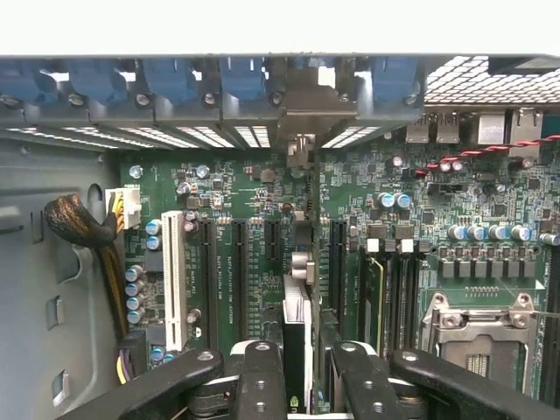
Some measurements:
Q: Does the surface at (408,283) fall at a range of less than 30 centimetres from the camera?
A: Yes.
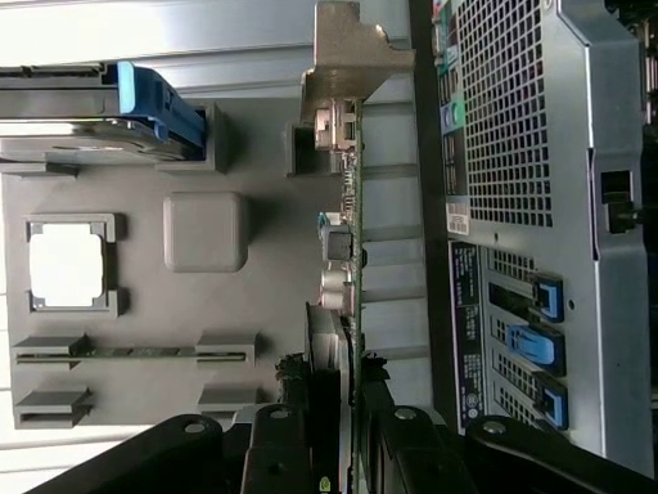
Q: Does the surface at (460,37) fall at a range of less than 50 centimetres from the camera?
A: Yes.
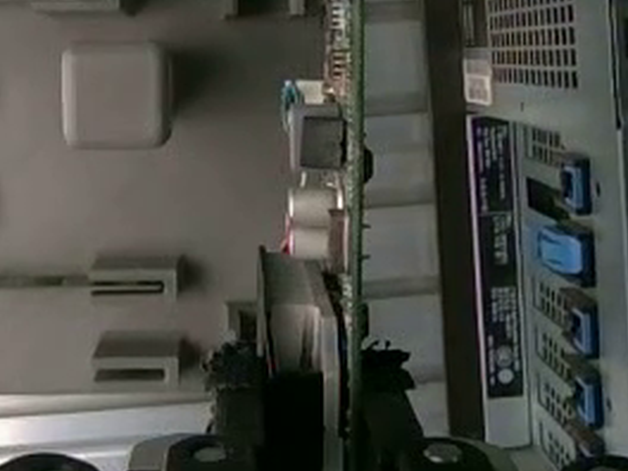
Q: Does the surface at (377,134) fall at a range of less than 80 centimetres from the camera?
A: Yes.
